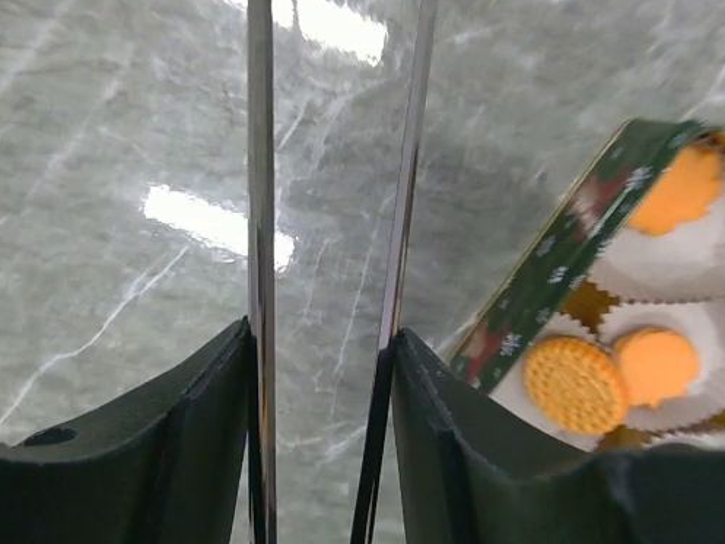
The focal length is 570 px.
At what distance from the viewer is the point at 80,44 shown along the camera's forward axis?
0.795ft

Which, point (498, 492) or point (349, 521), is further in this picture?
point (349, 521)

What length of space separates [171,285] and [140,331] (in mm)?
31

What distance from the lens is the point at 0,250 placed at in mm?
269

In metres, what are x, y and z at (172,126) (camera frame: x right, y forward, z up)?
(-0.085, 0.254, 0.066)

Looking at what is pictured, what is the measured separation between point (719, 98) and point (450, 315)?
15.5 centimetres

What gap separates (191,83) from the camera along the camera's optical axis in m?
0.248

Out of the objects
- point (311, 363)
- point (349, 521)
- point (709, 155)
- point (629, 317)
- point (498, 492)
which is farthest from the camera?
point (349, 521)

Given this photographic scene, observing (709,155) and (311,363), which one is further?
(311,363)

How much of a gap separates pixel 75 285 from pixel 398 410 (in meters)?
0.212

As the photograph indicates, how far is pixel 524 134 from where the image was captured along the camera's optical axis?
258mm

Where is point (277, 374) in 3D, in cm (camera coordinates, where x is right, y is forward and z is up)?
(-4.3, 29.2, -5.2)

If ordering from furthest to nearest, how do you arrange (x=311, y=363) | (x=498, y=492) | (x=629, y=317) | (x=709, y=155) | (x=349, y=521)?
(x=349, y=521), (x=311, y=363), (x=629, y=317), (x=709, y=155), (x=498, y=492)

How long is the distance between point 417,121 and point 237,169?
0.085 m

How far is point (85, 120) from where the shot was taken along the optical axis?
252 millimetres

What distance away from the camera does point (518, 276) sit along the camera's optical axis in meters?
0.270

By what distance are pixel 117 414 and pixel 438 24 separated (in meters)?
0.215

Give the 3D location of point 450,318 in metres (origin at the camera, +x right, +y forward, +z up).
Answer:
(0.043, 0.284, -0.023)

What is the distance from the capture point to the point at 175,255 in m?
0.272

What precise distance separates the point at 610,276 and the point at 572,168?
52 mm

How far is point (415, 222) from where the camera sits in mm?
269

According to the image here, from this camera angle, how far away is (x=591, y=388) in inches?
10.05

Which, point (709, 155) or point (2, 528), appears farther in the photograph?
point (709, 155)
